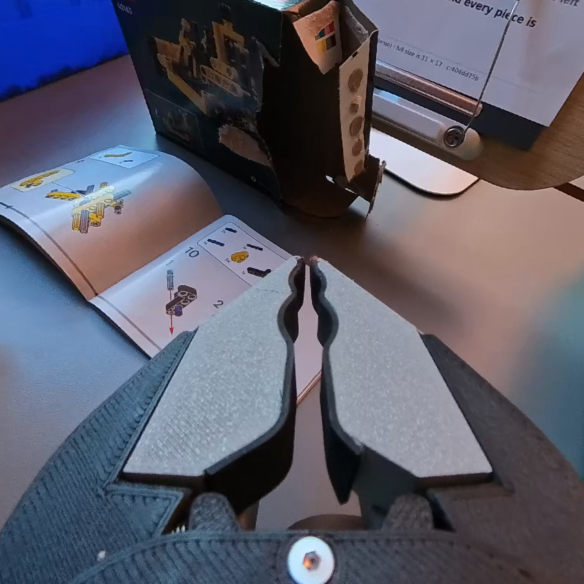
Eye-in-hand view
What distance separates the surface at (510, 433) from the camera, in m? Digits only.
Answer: 0.070
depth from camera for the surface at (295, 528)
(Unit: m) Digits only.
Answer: 0.153
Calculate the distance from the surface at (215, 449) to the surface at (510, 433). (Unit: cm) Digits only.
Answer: 5.4
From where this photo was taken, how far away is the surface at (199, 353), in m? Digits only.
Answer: 0.090
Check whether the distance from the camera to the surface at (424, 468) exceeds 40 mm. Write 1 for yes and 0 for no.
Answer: 1
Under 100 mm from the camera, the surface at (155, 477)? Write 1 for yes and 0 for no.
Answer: 1
